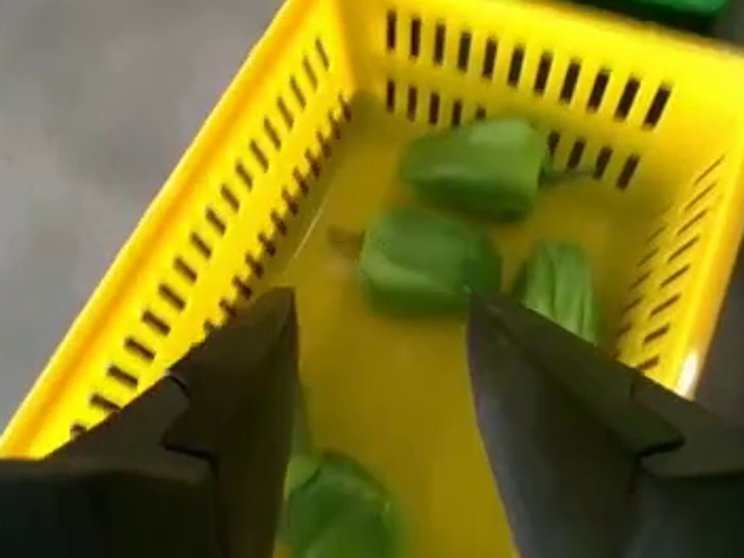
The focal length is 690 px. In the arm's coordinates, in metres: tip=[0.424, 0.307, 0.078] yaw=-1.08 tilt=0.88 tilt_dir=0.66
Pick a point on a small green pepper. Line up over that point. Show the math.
Small green pepper: pixel (556, 292)
Going straight down, the gripper lands at: (427, 419)
Offset right in the image ≈ 0.034 m
Offset up in the image ≈ 0.025 m
Image right, in the arm's axes = (cos(yaw), sin(yaw)) = (cos(-1.08), sin(-1.08)) = (0.471, -0.882)
Image up, in the arm's axes = (-sin(yaw), cos(yaw)) = (0.882, 0.471)
Move = offset right × image right + offset up × image up = 0.034 × (0.471, -0.882) + 0.025 × (0.882, 0.471) = (0.038, -0.018) m
Target = tip + move = (0.424, 0.307) + (0.038, -0.018) = (0.462, 0.289) m
Distance to move = √(0.038² + (-0.018)²) = 0.042 m
Lined up before the move (within 0.02 m)? 0.042 ≥ 0.02, so no
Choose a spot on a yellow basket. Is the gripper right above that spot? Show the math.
Yellow basket: pixel (404, 49)
Going straight down, the gripper lands at: (427, 419)
Offset right in the image ≈ 0.002 m
Offset up in the image ≈ 0.089 m
Image right, in the arm's axes = (cos(yaw), sin(yaw)) = (cos(-1.08), sin(-1.08)) = (0.471, -0.882)
Image up, in the arm's axes = (-sin(yaw), cos(yaw)) = (0.882, 0.471)
Move = offset right × image right + offset up × image up = 0.002 × (0.471, -0.882) + 0.089 × (0.882, 0.471) = (0.079, 0.040) m
Target = tip + move = (0.424, 0.307) + (0.079, 0.040) = (0.503, 0.347) m
Distance to move = √(0.079² + 0.040²) = 0.089 m
Lined up (within 0.02 m)? 0.089 ≥ 0.02, so no
